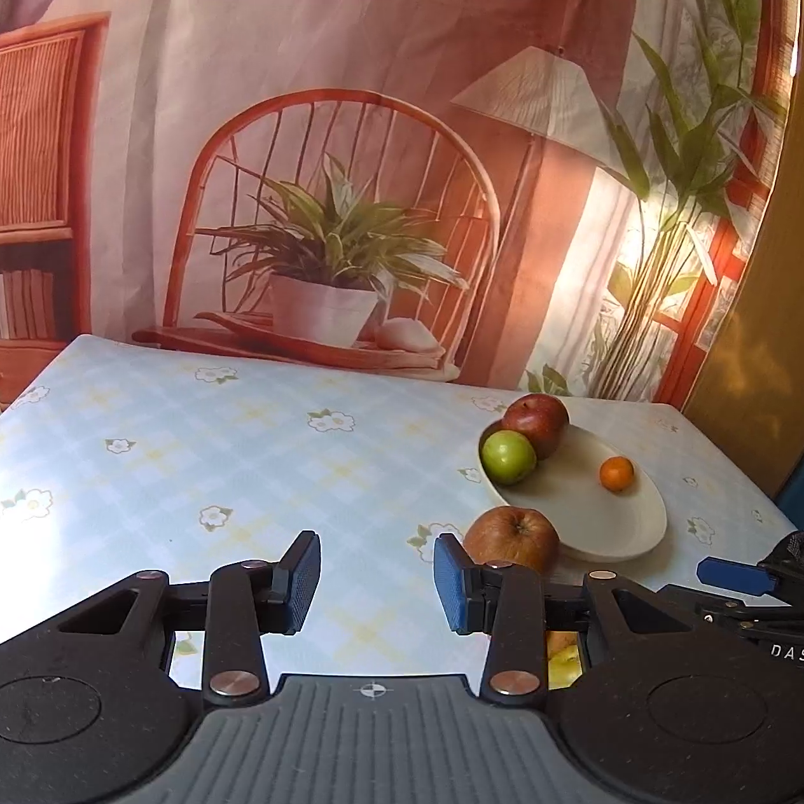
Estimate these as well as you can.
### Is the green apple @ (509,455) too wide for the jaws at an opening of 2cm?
yep

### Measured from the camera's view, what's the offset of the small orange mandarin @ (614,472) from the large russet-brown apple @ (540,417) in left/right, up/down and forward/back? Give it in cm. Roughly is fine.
8cm to the right, 5cm down, 0cm forward

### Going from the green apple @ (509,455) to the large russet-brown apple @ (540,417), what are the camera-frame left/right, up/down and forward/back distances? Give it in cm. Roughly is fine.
4cm to the right, 3cm up, 3cm forward

